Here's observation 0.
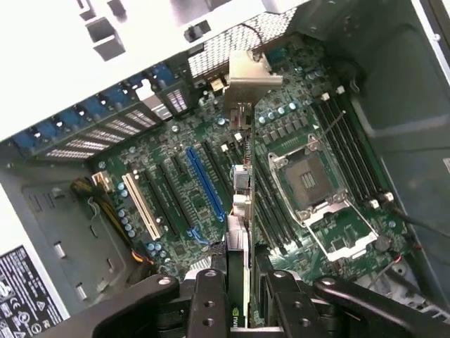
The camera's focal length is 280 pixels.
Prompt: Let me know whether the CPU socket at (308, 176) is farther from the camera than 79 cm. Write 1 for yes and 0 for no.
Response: 0

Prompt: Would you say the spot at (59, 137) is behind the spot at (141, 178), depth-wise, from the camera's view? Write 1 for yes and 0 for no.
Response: 0

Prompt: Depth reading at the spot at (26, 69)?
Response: 35.1 cm

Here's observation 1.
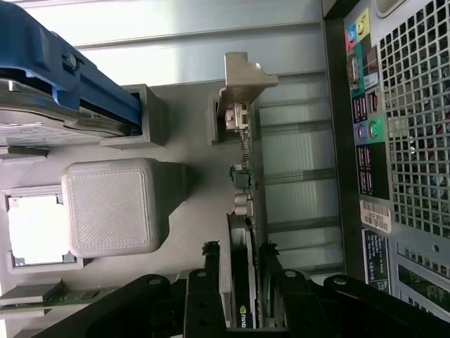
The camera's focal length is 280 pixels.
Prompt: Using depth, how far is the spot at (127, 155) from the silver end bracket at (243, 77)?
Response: 14.7 cm

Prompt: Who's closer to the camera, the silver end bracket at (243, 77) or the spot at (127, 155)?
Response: The silver end bracket at (243, 77)

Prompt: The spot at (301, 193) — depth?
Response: 22.7 cm

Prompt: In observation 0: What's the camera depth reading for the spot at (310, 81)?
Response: 34.5 cm

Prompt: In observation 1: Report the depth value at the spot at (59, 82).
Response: 8.6 cm

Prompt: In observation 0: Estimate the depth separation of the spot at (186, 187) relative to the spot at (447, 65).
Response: 14.3 cm

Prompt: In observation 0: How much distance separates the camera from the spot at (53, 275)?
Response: 20.4 cm

